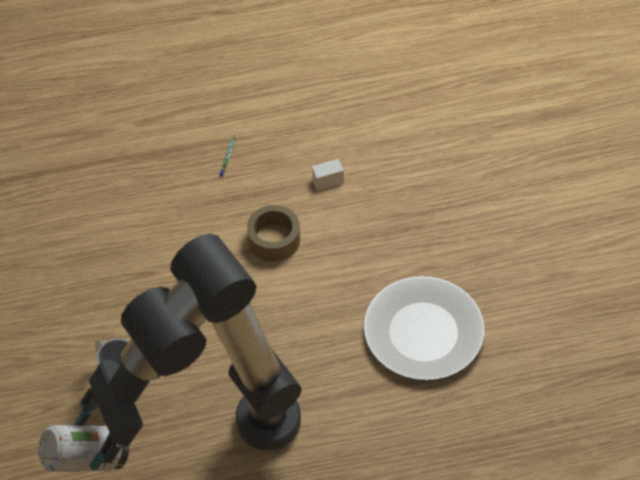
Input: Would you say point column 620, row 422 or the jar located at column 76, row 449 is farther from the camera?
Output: Between point column 620, row 422 and the jar located at column 76, row 449, the more distant from the lens is point column 620, row 422.
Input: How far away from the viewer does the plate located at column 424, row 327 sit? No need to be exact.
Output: The plate located at column 424, row 327 has a depth from the camera of 8 ft.
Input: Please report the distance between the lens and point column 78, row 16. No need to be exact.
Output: The distance between the lens and point column 78, row 16 is 10 ft.
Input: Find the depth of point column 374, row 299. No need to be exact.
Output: The camera depth at point column 374, row 299 is 8 ft.
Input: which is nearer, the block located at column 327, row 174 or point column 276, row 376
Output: Comparing the block located at column 327, row 174 and point column 276, row 376, the smaller distance from the camera belongs to point column 276, row 376.
